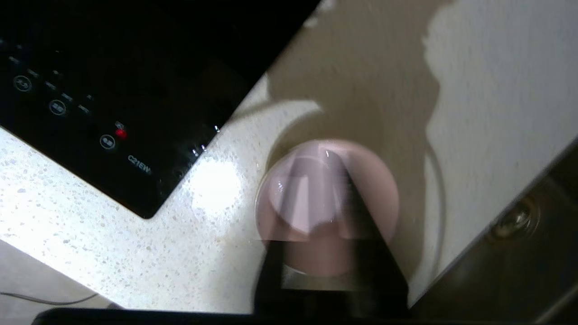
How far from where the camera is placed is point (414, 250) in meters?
0.327

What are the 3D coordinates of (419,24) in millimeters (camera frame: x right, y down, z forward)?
(118, -129, 265)

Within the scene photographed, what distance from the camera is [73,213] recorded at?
0.923ft

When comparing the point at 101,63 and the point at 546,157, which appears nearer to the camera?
the point at 101,63

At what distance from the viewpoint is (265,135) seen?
27.8cm

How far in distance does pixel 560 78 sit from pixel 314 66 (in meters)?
0.252

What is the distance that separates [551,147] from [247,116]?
1.064ft

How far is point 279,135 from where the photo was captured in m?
0.279

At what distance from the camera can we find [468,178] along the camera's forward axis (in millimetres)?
312

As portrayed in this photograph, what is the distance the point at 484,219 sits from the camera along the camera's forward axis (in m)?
0.329

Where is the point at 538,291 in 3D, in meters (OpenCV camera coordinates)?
(0.552, 0.279, 0.651)

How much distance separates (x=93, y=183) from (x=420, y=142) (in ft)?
1.034

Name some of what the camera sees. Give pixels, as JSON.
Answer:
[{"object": "pink bowl", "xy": [379, 198]}]

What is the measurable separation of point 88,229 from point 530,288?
84.1 centimetres

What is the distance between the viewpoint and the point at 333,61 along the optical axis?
10.44 inches

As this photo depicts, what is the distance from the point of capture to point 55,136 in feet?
0.835

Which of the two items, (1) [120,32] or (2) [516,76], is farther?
(2) [516,76]
